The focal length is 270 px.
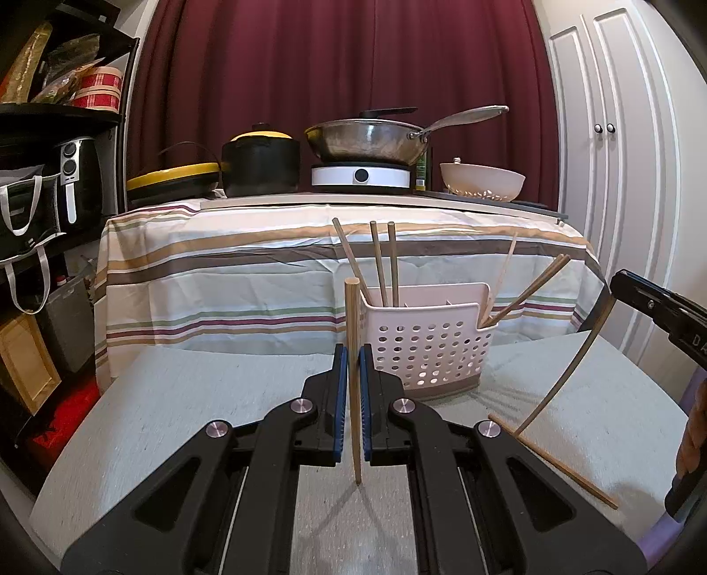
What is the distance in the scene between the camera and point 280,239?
18.52 inches

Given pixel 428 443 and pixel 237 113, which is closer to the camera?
pixel 428 443

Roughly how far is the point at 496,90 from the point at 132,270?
1.399 meters

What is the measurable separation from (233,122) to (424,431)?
3.568 ft

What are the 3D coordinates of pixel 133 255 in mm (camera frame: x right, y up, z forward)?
(-527, 73, 493)

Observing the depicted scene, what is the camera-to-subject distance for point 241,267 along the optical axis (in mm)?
485

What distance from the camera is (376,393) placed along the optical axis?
0.086 metres

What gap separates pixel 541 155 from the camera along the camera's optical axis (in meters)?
0.768

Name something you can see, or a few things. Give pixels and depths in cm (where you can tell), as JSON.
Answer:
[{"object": "chopstick", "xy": [354, 376]}, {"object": "white perforated utensil basket", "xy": [431, 350], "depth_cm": 31.3}, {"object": "striped-cloth table", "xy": [265, 266], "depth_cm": 48.6}, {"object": "wok", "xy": [367, 142], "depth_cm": 52.6}]

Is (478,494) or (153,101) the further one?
(153,101)

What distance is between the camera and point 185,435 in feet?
0.823

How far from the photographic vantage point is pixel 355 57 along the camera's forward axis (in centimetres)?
76.5

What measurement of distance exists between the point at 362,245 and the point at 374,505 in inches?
15.73

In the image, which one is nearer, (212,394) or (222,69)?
(212,394)

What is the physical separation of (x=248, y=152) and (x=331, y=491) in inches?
26.12

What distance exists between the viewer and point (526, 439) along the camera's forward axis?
0.247 meters

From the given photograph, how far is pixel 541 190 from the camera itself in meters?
0.812

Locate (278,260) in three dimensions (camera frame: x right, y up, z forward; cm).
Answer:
(-13.6, 4.6, 48.3)
